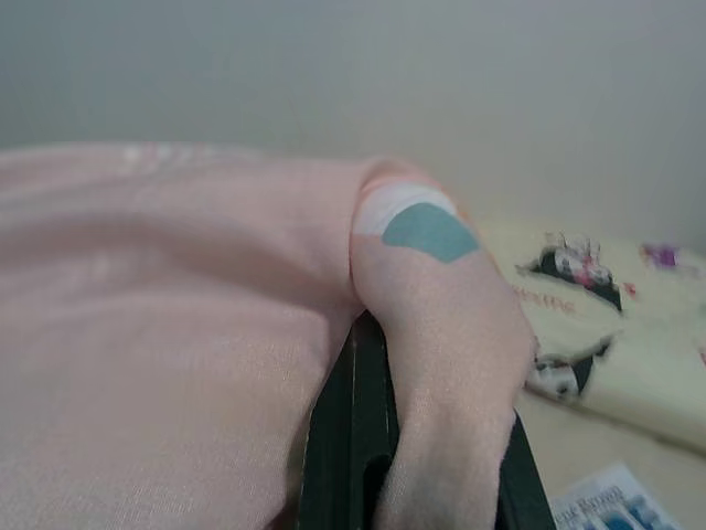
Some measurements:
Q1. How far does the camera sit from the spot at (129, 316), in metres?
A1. It's roughly 0.112 metres from the lens.

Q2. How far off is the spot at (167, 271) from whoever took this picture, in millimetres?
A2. About 116 millimetres from the camera.

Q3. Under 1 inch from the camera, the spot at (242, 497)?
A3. nope

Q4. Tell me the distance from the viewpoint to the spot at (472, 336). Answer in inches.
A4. 2.8 inches from the camera.

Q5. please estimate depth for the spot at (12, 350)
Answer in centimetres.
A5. Estimated at 10.4 centimetres.

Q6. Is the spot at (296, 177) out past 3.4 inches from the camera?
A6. yep

